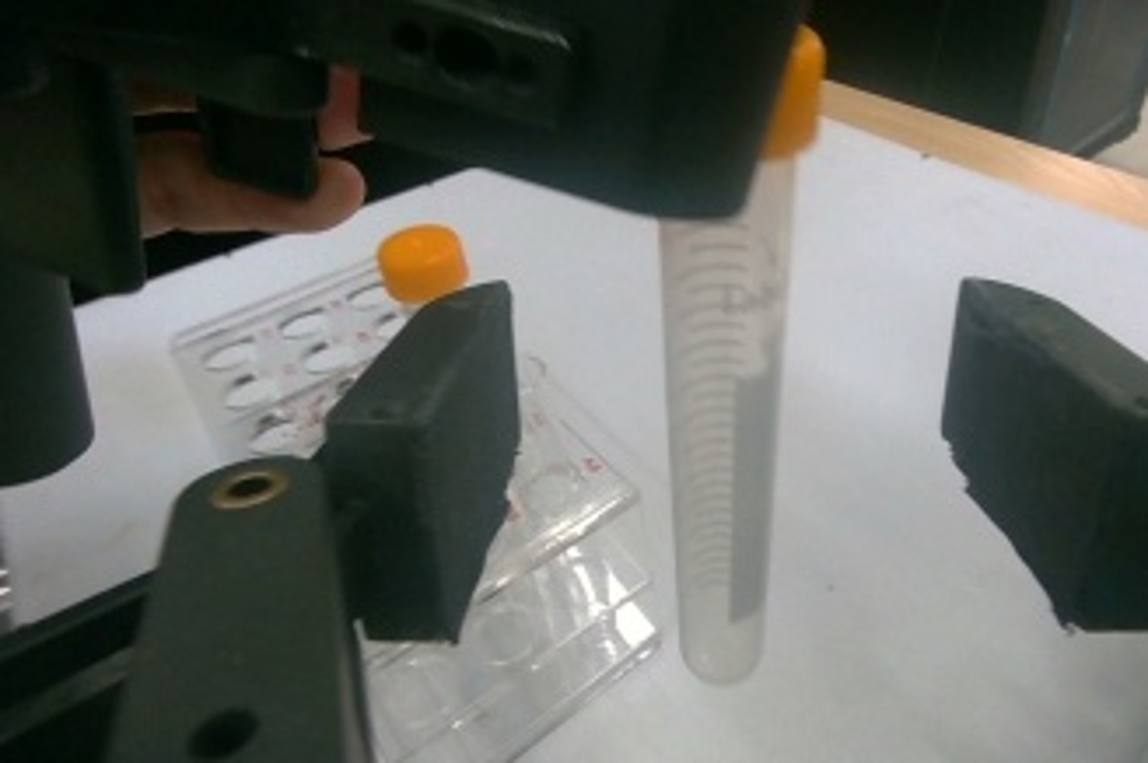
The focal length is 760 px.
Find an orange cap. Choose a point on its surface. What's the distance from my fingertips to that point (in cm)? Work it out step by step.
Where the fingertips would meet: pixel (738, 387), depth ≈ 11.2 cm
Orange cap: pixel (425, 264), depth ≈ 18.4 cm
Forward = object depth − fingertip depth = 18.4 − 11.2 = 7.2 cm
Right of the fingertips ≈ -7.0 cm
Down from the fingertips ≈ -2.6 cm
Straight-line distance = √(forward² + right² + down²) = √(7.2² + (-7.0)² + (-2.6)²) = 10.4 cm
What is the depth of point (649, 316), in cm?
36.5
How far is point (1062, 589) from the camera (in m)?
0.078
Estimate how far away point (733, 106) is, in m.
0.070
